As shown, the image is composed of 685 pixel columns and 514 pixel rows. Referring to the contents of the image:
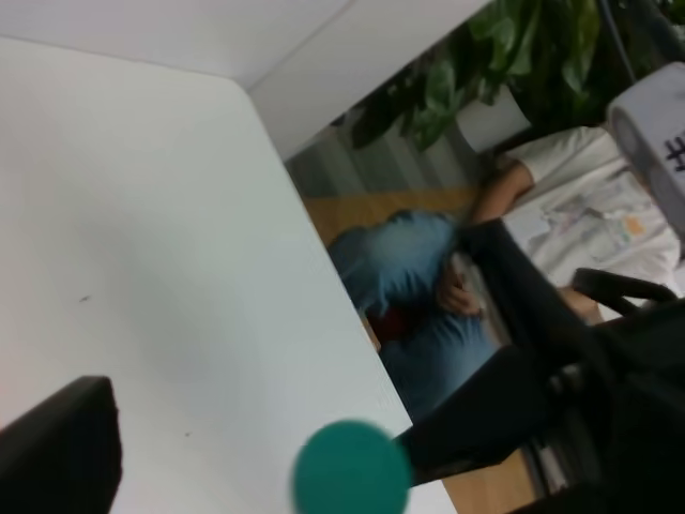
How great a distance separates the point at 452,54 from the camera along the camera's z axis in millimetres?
1470

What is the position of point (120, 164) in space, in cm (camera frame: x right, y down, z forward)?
(-18.5, -7.8, 53.1)

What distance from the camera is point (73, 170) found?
48.9 centimetres

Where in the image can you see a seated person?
(428, 289)

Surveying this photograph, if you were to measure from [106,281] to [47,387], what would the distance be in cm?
9.5

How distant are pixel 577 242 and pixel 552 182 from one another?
0.137 metres

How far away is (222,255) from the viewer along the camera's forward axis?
0.582 m

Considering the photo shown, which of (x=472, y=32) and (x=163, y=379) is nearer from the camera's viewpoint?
(x=163, y=379)

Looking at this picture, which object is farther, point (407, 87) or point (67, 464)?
point (407, 87)

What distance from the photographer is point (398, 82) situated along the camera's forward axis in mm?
1588

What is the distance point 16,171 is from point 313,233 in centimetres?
33.5

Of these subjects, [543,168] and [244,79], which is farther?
[543,168]

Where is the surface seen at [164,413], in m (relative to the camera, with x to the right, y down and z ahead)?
(-0.127, 0.106, 0.452)

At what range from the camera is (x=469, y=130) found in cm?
341.9

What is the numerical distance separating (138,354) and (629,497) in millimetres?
413

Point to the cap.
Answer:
[351, 469]

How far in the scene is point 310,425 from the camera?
57.2 cm

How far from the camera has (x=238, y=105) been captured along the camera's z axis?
71.9 cm

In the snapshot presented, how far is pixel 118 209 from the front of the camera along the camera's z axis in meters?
0.507
